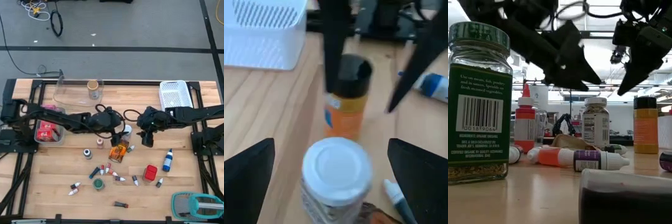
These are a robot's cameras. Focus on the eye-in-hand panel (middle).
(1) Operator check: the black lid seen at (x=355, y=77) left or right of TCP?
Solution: Pretty sure it's right.
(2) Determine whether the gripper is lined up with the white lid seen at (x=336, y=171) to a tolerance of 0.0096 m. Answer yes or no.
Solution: no
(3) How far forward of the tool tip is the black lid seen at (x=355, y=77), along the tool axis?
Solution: Something like 3.4 in.
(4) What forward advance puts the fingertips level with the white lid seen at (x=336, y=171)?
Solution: Roughly 0.4 in.
